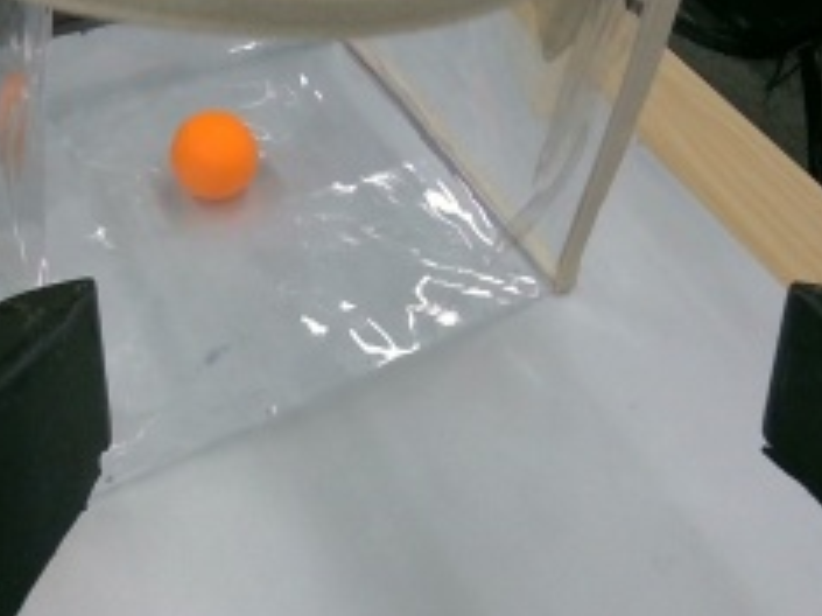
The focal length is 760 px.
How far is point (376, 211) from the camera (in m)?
0.370
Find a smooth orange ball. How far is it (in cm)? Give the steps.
Pixel: (218, 155)
Edges: (215, 110), (215, 197)
Size in the image = 197 - 110 = 87 px
True size ≈ 4.2 cm
Depth = focal length × true size / size in the image = 760 × 4.2 / 87 = 36.7 cm
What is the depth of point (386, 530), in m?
0.282
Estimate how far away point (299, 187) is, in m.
0.375
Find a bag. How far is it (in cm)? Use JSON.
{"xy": [407, 1], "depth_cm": 12.6}
